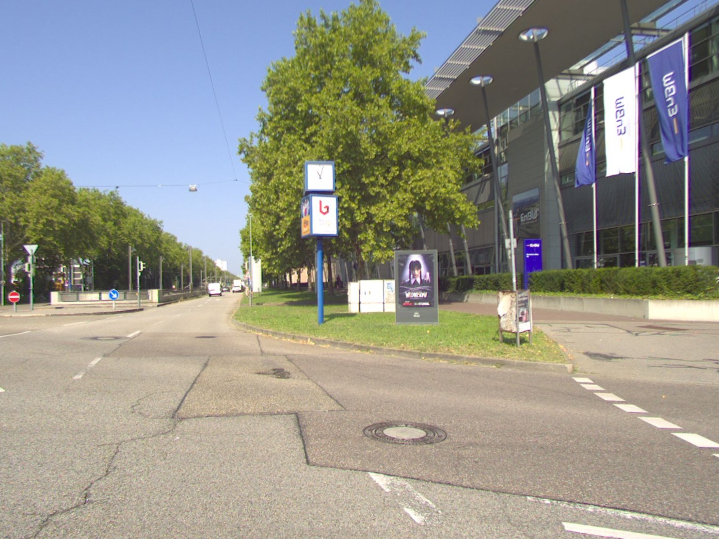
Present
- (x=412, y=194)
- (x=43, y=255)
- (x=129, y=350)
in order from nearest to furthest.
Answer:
(x=129, y=350) → (x=412, y=194) → (x=43, y=255)

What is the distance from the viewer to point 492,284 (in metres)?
31.8

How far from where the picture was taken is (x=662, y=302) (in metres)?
18.6

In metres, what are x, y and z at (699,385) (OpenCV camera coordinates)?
(5.19, 1.73, 8.25)

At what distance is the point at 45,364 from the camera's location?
29.6ft

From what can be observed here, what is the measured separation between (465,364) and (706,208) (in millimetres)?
28940

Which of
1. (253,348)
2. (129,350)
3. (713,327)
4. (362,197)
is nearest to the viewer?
(129,350)

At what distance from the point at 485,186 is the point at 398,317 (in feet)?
137

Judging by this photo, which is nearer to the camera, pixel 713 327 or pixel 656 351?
pixel 656 351

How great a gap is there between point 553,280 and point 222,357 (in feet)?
64.2

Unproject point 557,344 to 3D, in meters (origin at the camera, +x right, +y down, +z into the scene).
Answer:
(4.50, 1.67, 12.10)

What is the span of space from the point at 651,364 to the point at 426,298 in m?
7.83

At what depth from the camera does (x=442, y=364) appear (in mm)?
10366

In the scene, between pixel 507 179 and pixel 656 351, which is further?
pixel 507 179

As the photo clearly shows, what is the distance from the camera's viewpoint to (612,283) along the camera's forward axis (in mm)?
21986

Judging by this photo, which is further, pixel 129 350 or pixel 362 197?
pixel 362 197

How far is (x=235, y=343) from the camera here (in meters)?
13.3

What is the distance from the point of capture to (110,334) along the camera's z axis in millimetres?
15313

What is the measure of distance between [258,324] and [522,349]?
9999 mm

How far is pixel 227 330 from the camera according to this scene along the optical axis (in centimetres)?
1770

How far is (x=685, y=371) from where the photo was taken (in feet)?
30.6

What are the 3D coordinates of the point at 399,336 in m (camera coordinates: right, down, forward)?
(1.04, 1.71, 13.61)

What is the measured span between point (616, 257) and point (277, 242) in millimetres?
25572
